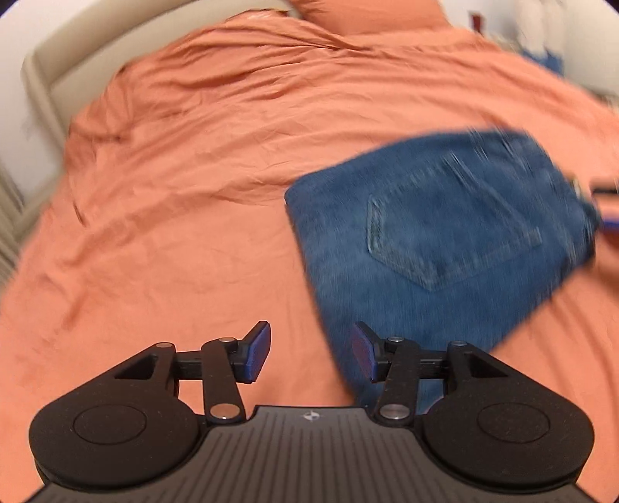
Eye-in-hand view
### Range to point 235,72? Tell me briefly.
From the lens, point 235,72 is about 66.8 centimetres away.

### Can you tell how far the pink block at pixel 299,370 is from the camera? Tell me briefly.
I can't spot any pink block.

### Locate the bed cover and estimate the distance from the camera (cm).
193,194, 36.1 centimetres

